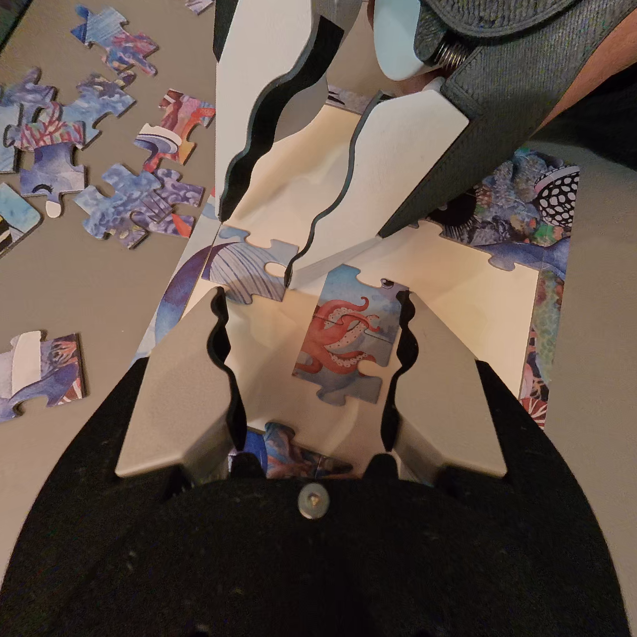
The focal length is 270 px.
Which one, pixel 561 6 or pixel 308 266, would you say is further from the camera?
pixel 308 266

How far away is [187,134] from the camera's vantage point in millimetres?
168

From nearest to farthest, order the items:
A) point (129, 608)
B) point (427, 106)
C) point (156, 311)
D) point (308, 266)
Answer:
point (129, 608) < point (427, 106) < point (308, 266) < point (156, 311)

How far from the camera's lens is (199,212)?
15.9cm

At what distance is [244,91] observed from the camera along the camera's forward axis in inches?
3.69

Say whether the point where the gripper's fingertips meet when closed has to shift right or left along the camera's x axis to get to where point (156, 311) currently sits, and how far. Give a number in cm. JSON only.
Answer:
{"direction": "left", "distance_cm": 8.8}

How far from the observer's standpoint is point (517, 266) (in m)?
0.161

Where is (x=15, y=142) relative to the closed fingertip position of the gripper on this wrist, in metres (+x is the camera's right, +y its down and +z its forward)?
(-0.182, -0.091, 0.007)

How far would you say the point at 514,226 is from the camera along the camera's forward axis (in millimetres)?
167

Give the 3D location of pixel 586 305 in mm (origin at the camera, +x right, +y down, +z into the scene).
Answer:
(159, -8, 159)

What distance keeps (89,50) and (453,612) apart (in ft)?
1.020

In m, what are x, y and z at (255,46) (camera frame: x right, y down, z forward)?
(-0.020, -0.086, 0.084)

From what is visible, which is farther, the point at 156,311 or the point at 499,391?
the point at 156,311

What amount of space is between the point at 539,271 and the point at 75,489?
222mm

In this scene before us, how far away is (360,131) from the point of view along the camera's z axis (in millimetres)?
84

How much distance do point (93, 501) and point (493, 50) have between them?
0.432ft

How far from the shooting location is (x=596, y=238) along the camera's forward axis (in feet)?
0.551

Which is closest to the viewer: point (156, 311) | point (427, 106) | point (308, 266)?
point (427, 106)

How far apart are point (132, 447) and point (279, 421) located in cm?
8.2

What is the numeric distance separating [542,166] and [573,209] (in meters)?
0.035

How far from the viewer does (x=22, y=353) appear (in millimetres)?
137

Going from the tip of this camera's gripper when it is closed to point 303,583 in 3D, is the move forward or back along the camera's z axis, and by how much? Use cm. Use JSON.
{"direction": "back", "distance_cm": 11.2}

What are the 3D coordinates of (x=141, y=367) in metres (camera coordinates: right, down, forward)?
(-0.056, 0.015, 0.084)

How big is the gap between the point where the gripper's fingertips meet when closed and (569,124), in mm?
209

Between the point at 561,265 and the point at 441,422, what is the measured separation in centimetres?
16.1

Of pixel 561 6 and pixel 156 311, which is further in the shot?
pixel 156 311

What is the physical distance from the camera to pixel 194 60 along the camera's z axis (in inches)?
7.11
